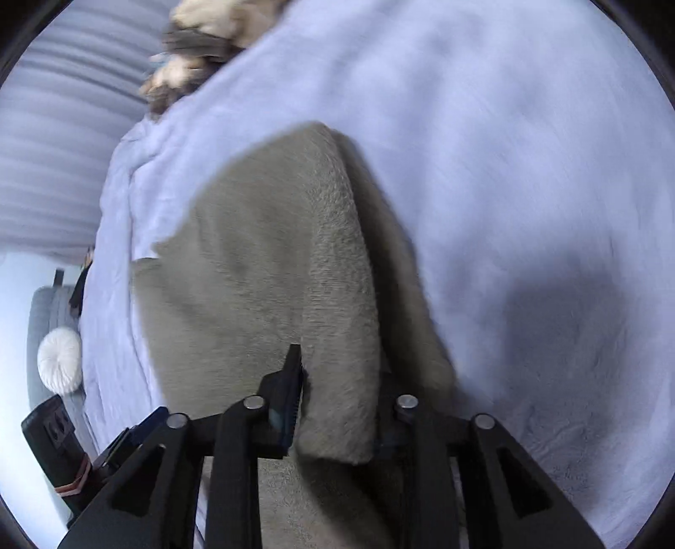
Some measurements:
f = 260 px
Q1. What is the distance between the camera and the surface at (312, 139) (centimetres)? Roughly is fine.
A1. 14

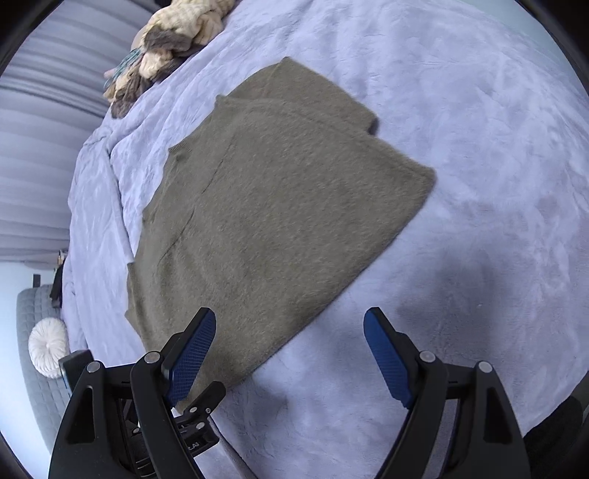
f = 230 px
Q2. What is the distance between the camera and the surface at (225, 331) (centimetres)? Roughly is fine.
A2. 22

